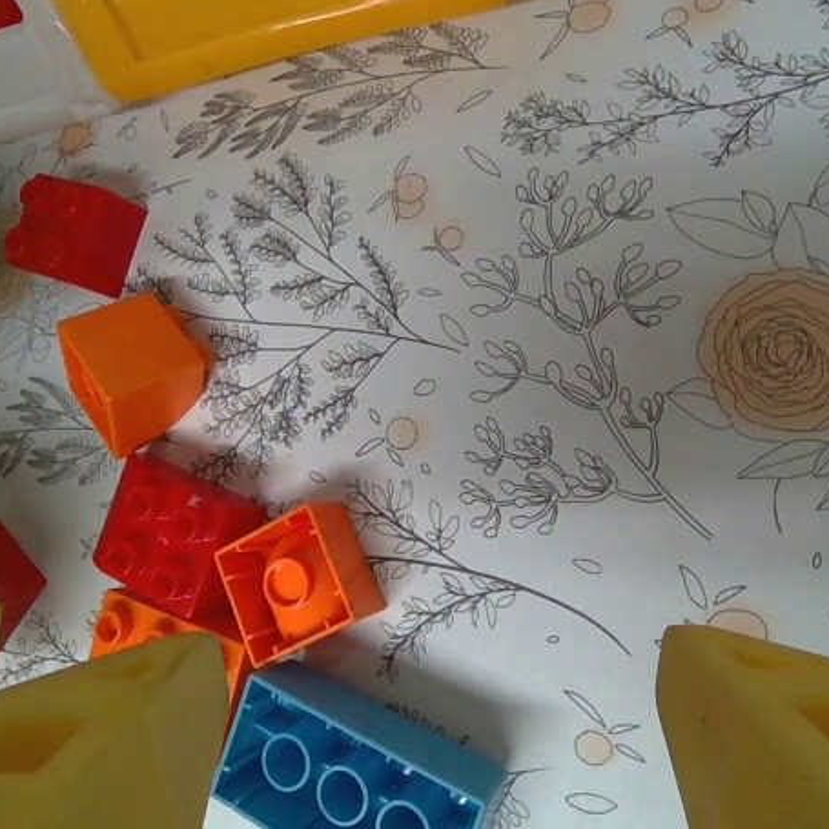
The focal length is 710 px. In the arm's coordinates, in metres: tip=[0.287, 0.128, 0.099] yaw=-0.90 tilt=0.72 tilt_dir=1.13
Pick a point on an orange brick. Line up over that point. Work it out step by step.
Orange brick: at (126, 624)
Going straight down, the gripper lands at: (565, 600)
Offset right in the image ≈ -0.114 m
Offset up in the image ≈ -0.007 m
Image right, in the arm's axes = (cos(yaw), sin(yaw)) = (cos(-0.90), sin(-0.90)) = (0.622, -0.783)
Image up, in the arm's axes = (-sin(yaw), cos(yaw)) = (0.783, 0.622)
Move = offset right × image right + offset up × image up = -0.114 × (0.622, -0.783) + (-0.007) × (0.783, 0.622) = (-0.076, 0.085) m
Goal = tip + move = (0.287, 0.128) + (-0.076, 0.085) = (0.211, 0.213) m
Length of the move = √((-0.076)² + 0.085²) = 0.114 m
Lined up before the move (within 0.02 m)? 0.114 ≥ 0.02, so no
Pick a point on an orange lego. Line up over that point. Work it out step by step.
Orange lego: at (296, 578)
Going straight down, the gripper lands at: (565, 600)
Offset right in the image ≈ -0.065 m
Offset up in the image ≈ 0.006 m
Image right, in the arm's axes = (cos(yaw), sin(yaw)) = (cos(-0.90), sin(-0.90)) = (0.622, -0.783)
Image up, in the arm's axes = (-sin(yaw), cos(yaw)) = (0.783, 0.622)
Move = offset right × image right + offset up × image up = -0.065 × (0.622, -0.783) + 0.006 × (0.783, 0.622) = (-0.036, 0.055) m
Goal = tip + move = (0.287, 0.128) + (-0.036, 0.055) = (0.251, 0.183) m
Length of the move = √((-0.036)² + 0.055²) = 0.066 m
Lined up before the move (within 0.02 m)? 0.066 ≥ 0.02, so no
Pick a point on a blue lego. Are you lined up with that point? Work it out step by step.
Blue lego: at (321, 757)
Going straight down, the gripper lands at: (565, 600)
Offset right in the image ≈ -0.056 m
Offset up in the image ≈ -0.035 m
Image right, in the arm's axes = (cos(yaw), sin(yaw)) = (cos(-0.90), sin(-0.90)) = (0.622, -0.783)
Image up, in the arm's axes = (-sin(yaw), cos(yaw)) = (0.783, 0.622)
Move = offset right × image right + offset up × image up = -0.056 × (0.622, -0.783) + (-0.035) × (0.783, 0.622) = (-0.062, 0.022) m
Goal = tip + move = (0.287, 0.128) + (-0.062, 0.022) = (0.225, 0.150) m
Length of the move = √((-0.062)² + 0.022²) = 0.066 m
Lined up (within 0.02 m)? 0.066 ≥ 0.02, so no
